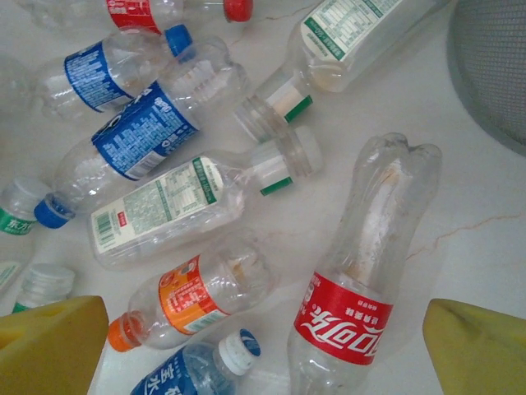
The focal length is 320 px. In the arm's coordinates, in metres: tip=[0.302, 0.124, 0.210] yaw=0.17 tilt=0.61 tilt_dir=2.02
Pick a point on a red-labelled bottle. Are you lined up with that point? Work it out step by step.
Red-labelled bottle: at (362, 271)
Going straight down, the gripper lands at: (308, 261)
Gap right in the picture ≈ 0.040 m
Gap up in the picture ≈ -0.003 m
Picture right, in the arm's axes = (cos(yaw), sin(yaw)) = (cos(0.17), sin(0.17)) = (0.986, 0.169)
Picture up, in the arm's axes = (-sin(yaw), cos(yaw)) = (-0.169, 0.986)
Move = gap right · picture right + gap up · picture up = 0.040 · (0.986, 0.169) + (-0.003) · (-0.169, 0.986) = (0.040, 0.004) m
Target = tip + move = (0.302, 0.124) + (0.040, 0.004) = (0.342, 0.128) m
Distance to move = √(0.040² + 0.004²) = 0.040 m
Lined up (within 0.02 m)? 0.040 ≥ 0.02, so no
